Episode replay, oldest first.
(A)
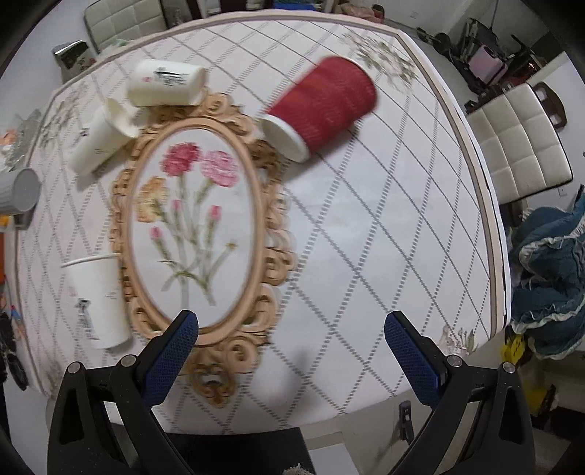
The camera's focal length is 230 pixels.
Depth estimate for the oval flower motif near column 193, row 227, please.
21 cm.
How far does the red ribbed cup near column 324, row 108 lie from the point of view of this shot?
17 cm.
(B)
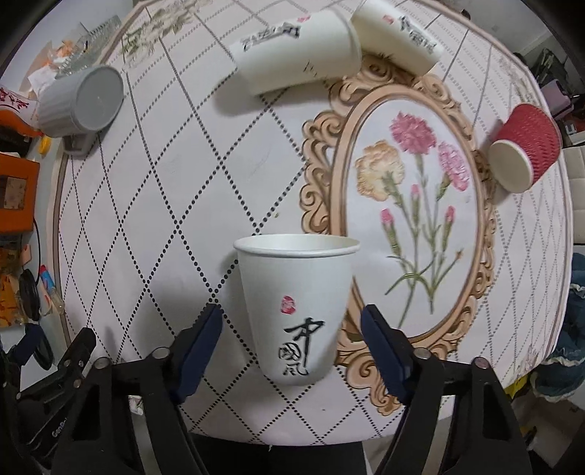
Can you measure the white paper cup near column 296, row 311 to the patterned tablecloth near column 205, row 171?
13 cm.
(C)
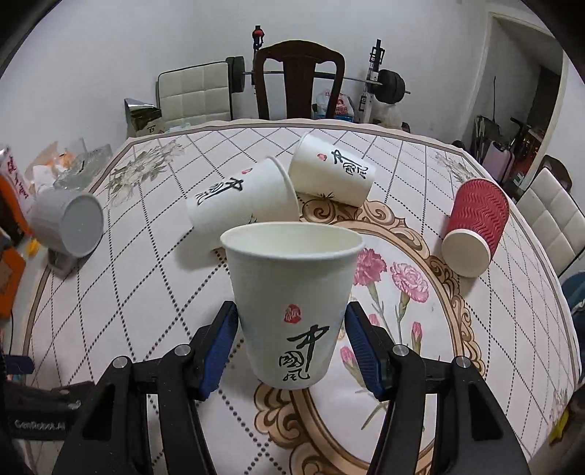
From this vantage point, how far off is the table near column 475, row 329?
16 cm.
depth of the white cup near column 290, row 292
8 cm.
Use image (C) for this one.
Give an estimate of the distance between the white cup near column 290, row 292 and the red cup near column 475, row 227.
21 cm.
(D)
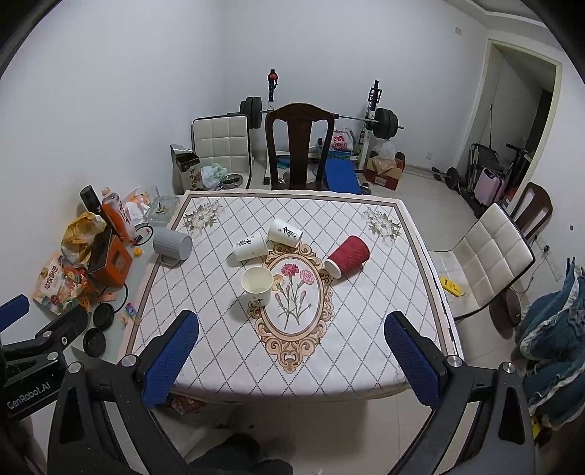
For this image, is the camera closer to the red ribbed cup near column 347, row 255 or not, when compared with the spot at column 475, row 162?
Yes.
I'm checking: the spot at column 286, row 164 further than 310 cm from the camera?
No.
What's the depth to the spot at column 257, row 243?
60 cm.
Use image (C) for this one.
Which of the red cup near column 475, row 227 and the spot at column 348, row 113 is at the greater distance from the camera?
The spot at column 348, row 113.
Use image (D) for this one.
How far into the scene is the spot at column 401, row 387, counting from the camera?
43 cm.
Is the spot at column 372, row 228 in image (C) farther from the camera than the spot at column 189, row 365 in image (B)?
Yes.
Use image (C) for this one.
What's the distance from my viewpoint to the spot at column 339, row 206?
26 cm.
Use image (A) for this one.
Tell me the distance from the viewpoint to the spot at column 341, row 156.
24 cm.
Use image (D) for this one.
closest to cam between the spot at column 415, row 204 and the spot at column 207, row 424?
The spot at column 207, row 424.
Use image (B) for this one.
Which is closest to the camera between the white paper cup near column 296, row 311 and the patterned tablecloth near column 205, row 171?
The white paper cup.
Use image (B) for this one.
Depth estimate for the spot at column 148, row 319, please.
17 cm.
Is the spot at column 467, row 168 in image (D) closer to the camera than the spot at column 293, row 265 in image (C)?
No.
